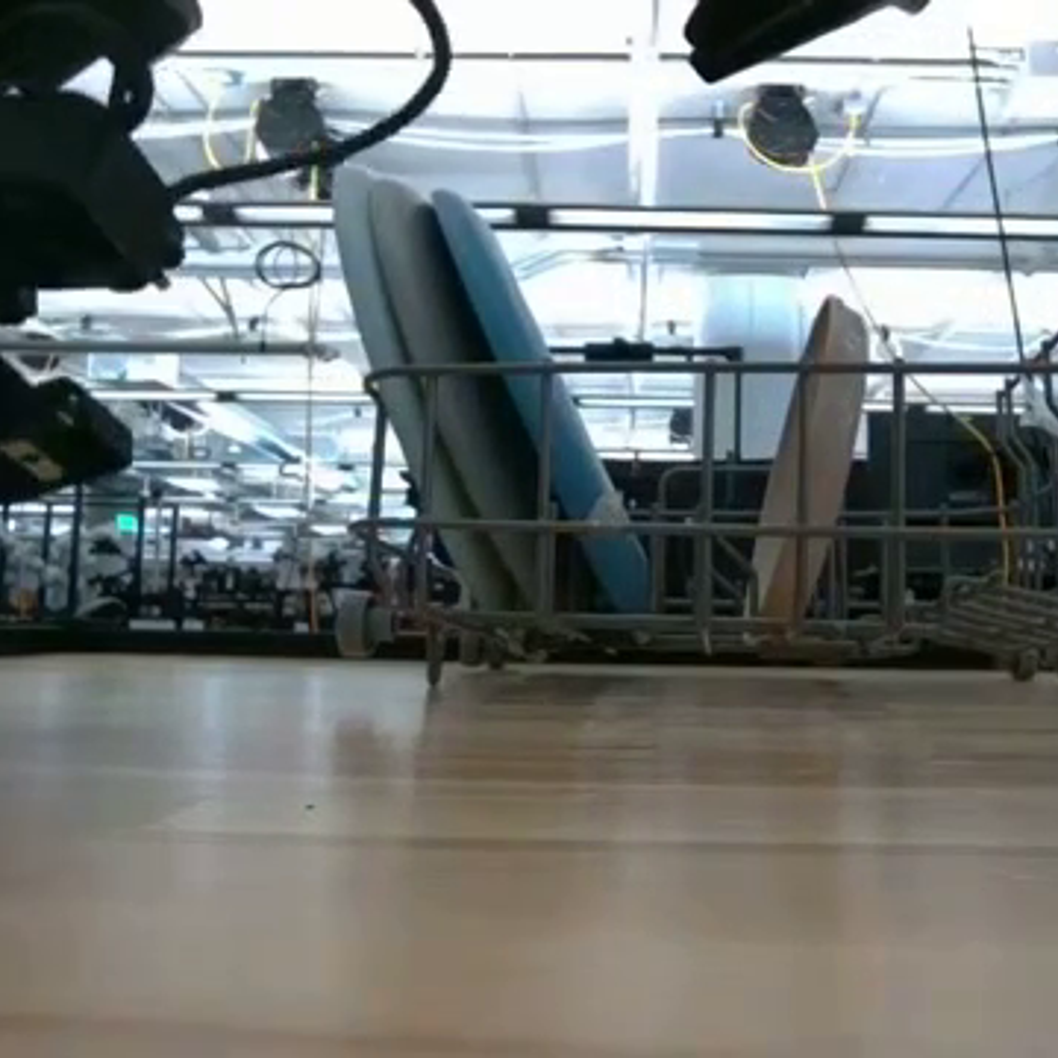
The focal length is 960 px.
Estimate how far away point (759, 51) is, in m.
0.313
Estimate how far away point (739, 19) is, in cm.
27.7
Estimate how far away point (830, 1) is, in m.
0.310
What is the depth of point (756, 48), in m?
0.313
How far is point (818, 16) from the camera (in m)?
0.311
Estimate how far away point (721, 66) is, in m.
0.316
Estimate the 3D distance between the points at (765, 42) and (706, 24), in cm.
4.1
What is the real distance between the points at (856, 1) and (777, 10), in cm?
5.1
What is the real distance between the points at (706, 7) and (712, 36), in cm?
0.8
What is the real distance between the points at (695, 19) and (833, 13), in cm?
5.8
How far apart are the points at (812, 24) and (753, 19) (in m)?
0.047
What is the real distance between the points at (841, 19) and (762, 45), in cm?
2.9
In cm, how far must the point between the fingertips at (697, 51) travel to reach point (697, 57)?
1.6
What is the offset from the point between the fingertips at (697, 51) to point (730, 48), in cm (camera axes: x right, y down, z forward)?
1.2, -0.7, 1.2
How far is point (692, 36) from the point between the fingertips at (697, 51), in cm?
2.0
